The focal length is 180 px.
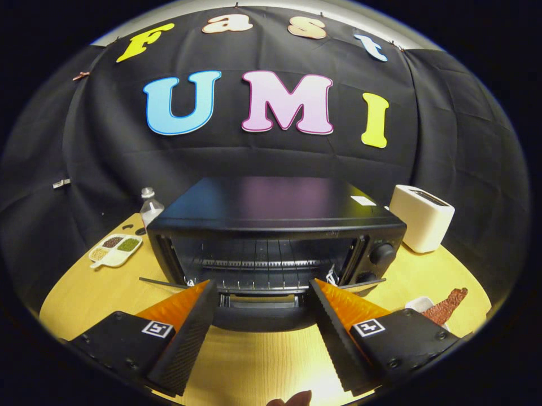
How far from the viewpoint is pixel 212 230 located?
175mm

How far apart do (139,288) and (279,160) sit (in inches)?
25.78

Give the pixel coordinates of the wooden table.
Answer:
(87,299)

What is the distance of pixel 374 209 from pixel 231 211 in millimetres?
193

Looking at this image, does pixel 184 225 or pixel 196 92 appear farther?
pixel 196 92

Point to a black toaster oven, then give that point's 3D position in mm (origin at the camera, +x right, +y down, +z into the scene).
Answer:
[277,225], at (7, 26, 183)

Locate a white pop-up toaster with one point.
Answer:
(422, 217)

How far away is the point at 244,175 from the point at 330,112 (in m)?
0.466

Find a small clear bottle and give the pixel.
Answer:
(151, 207)

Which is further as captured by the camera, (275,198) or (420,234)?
(420,234)

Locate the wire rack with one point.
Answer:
(262, 265)

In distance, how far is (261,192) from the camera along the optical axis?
28.3 cm

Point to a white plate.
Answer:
[419,305]

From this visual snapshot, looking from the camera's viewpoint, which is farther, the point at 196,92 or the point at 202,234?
the point at 196,92

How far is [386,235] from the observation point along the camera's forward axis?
0.615 ft

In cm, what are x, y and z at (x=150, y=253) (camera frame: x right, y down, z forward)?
(-28.5, 13.5, 35.6)

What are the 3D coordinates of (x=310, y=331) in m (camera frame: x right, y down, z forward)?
(0.061, 0.214, 0.203)

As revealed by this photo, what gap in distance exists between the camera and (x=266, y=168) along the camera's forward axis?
28.04 inches

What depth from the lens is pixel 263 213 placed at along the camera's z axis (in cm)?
21.1

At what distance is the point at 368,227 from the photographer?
184mm

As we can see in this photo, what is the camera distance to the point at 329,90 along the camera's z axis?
600 millimetres

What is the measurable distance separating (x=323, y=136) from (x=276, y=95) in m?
0.265

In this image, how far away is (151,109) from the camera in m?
0.556
